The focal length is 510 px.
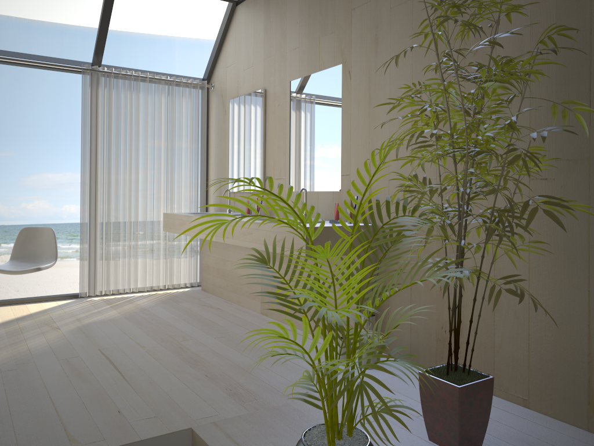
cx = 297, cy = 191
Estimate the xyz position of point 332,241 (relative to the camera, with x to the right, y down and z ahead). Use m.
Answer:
(0.20, 0.28, 2.98)

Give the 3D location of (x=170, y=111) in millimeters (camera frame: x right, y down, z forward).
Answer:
(-1249, -797, 5061)

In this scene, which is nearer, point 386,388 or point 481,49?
point 386,388

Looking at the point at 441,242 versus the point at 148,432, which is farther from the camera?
the point at 441,242

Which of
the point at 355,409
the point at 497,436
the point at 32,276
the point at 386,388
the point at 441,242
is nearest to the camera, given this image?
the point at 386,388

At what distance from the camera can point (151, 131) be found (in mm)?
4910

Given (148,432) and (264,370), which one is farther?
(264,370)

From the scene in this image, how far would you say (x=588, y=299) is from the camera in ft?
6.90

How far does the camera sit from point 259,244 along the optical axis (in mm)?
3320

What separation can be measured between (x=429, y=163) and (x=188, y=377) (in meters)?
1.72

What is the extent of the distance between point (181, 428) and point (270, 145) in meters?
2.58

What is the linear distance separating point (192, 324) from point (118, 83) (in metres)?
2.37

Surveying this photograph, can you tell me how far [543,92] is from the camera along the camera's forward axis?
228 cm

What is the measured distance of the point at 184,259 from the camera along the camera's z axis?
5088 millimetres

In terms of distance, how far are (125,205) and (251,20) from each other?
6.69ft

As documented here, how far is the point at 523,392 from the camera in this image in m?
2.34

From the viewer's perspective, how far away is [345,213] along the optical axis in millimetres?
1490

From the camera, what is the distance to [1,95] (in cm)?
1323

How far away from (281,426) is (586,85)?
6.19 ft

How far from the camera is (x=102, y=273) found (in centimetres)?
467

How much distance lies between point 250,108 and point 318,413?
2.89 meters

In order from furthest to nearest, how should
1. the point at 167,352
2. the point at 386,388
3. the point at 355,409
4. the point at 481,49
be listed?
the point at 167,352 > the point at 481,49 > the point at 355,409 > the point at 386,388

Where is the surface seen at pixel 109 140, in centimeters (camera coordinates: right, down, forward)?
(-171, -47, 471)
